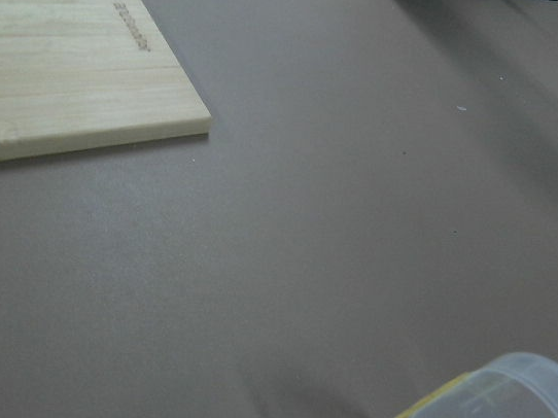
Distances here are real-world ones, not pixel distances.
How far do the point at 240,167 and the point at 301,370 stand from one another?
0.18m

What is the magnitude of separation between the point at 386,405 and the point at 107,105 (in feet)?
0.99

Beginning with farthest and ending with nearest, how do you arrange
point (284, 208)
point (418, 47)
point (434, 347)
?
point (418, 47), point (284, 208), point (434, 347)

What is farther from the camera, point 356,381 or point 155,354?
point 356,381

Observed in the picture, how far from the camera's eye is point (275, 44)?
55.3cm

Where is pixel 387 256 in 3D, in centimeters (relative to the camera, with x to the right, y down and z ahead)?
(9.1, 4.0, 39.7)

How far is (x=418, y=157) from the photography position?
0.50m

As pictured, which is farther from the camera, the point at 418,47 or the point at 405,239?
the point at 418,47

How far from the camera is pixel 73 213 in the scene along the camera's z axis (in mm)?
328

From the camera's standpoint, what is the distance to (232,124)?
0.44 m

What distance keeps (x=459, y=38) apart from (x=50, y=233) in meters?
0.66

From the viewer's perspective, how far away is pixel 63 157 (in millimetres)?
355

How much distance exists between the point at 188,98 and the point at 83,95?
0.273 ft

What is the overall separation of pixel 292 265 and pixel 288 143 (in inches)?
5.35

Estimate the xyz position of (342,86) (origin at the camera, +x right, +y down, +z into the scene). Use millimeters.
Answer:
(71, -137, 542)

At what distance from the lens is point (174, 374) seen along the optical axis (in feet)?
0.92

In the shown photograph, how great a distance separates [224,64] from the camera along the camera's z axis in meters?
0.50

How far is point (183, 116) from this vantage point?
0.40 metres

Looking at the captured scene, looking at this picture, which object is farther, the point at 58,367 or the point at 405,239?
the point at 405,239

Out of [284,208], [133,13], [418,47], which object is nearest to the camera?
[284,208]

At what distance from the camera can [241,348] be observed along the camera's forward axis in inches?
12.00

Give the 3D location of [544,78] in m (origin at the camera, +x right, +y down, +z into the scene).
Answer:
(0.418, -0.205, 0.747)
